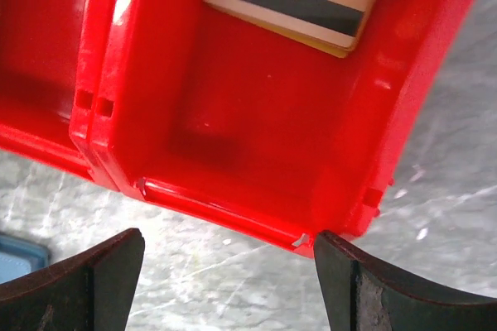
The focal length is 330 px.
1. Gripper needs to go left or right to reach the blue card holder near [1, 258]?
left
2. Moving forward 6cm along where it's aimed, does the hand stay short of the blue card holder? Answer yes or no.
No
